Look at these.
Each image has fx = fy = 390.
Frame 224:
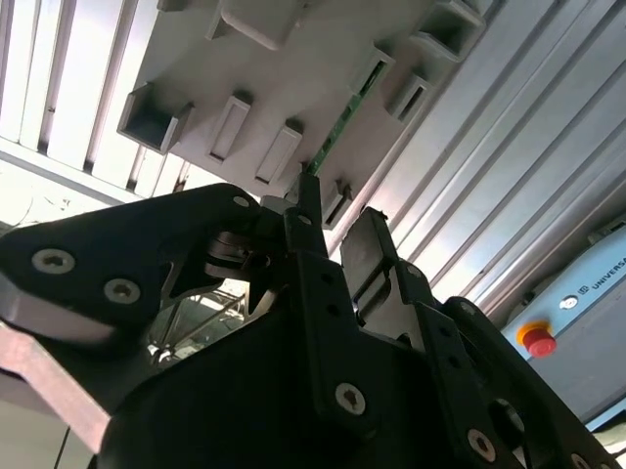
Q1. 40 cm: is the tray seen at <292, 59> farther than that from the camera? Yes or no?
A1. No.

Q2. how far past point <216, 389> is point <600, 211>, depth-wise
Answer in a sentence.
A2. That's about 30.8 cm.

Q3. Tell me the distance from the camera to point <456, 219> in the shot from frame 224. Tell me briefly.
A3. Looks like 37.7 cm.

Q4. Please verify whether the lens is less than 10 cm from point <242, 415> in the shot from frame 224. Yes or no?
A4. Yes.

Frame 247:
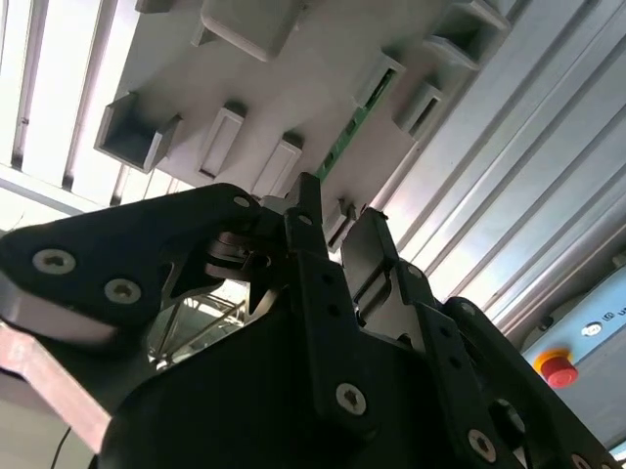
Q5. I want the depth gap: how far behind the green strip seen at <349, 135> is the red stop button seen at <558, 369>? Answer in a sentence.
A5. Depth difference is 7.7 cm.

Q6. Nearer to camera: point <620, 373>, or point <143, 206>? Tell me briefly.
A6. Should be point <143, 206>.

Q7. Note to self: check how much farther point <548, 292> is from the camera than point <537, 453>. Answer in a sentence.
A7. Point <548, 292> sits 29.4 cm further back.

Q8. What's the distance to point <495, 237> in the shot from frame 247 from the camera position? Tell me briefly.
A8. About 34.5 cm.

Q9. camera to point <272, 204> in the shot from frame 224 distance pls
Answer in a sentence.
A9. It's about 12.6 cm away.

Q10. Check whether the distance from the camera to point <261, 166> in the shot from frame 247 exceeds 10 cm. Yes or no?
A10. Yes.

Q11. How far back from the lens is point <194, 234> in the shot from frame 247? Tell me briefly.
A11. About 9.6 cm from the camera.

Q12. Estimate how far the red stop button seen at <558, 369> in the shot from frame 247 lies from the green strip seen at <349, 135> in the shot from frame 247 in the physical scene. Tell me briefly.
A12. Around 28.9 cm, point to point.

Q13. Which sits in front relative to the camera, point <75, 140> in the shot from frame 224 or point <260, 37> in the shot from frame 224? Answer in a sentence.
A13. The nearer one is point <260, 37> in the shot from frame 224.

